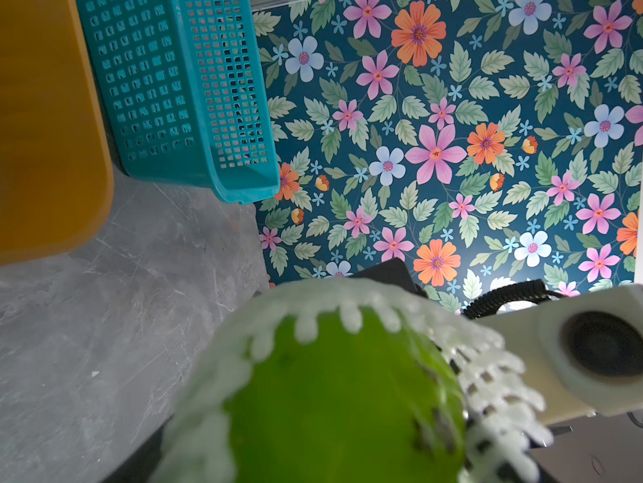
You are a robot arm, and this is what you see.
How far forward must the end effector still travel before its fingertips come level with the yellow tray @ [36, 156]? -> Around 10.6 centimetres to go.
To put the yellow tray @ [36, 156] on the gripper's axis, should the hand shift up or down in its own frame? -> It's up.
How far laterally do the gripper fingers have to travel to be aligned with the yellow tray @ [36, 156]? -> Roughly 18.1 centimetres to the left.
